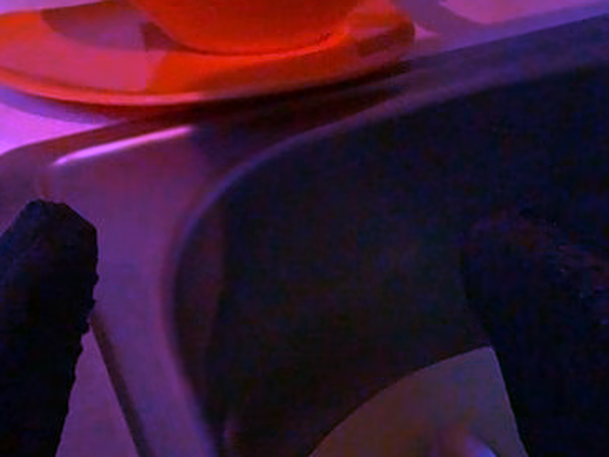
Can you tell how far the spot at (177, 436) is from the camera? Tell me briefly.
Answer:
The spot at (177, 436) appears at a camera distance of 0.147m.
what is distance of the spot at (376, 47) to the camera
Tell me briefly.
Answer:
In this image, the depth of the spot at (376, 47) is roughly 0.318m.
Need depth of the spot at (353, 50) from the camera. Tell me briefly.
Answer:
The distance from the camera to the spot at (353, 50) is 0.314m.
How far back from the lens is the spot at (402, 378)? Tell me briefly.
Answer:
Relative to the camera, the spot at (402, 378) sits at a depth of 0.359m.
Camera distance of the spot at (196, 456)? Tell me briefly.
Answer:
The camera is separated from the spot at (196, 456) by 0.144m.
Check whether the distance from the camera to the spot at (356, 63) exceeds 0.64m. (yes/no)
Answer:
no
